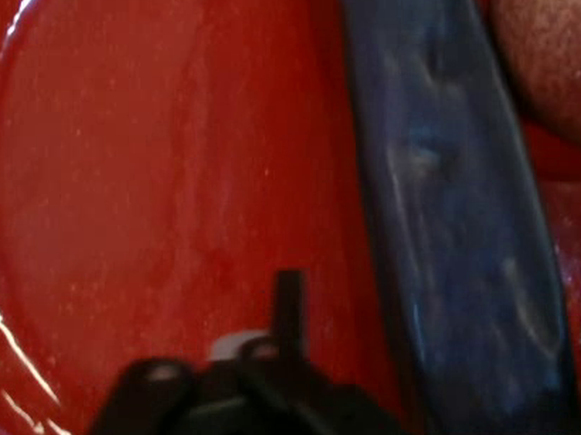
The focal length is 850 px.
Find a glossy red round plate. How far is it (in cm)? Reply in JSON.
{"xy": [94, 135], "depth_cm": 23.8}
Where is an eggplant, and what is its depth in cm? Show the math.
Pixel: (468, 278)
Endpoints: (356, 140), (514, 111)
Size in the image = sqrt((514 - 356)**2 + (140 - 111)**2) = 161 px
True size ~ 3.7 cm
Distance from the camera = focal length * true size / size in the image = 850 * 3.7 / 161 = 19.5 cm
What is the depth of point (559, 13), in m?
0.185
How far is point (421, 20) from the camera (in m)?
0.199
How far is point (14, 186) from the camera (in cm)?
23.6
